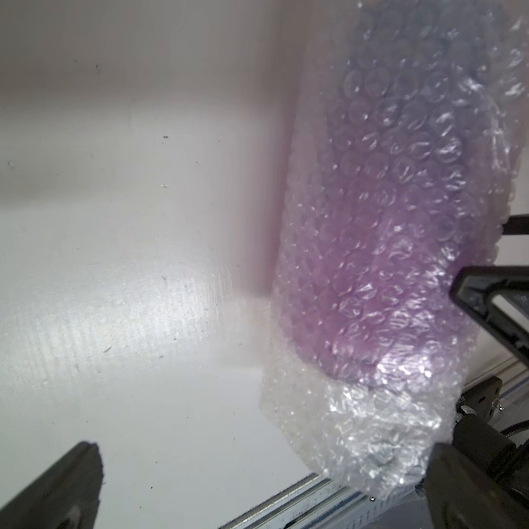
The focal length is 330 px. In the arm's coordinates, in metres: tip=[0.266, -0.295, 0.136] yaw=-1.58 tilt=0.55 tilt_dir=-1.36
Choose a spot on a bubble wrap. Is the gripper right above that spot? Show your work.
Bubble wrap: at (415, 89)
Going straight down, the gripper lands at: (159, 301)
Gap right in the picture ≈ 0.098 m
Gap up in the picture ≈ 0.100 m
Picture right, in the arm's axes = (cos(yaw), sin(yaw)) = (cos(-1.58), sin(-1.58)) = (-0.009, -1.000)
Picture up, in the arm's axes = (-sin(yaw), cos(yaw)) = (1.000, -0.009)
Move = gap right × picture right + gap up × picture up = 0.098 × (-0.009, -1.000) + 0.100 × (1.000, -0.009) = (0.099, -0.099) m
New position = tip + move = (0.266, -0.295) + (0.099, -0.099) = (0.365, -0.394) m
Length of the move = √(0.099² + (-0.099)²) = 0.140 m
Lined up (within 0.02 m)? 0.140 ≥ 0.02, so no
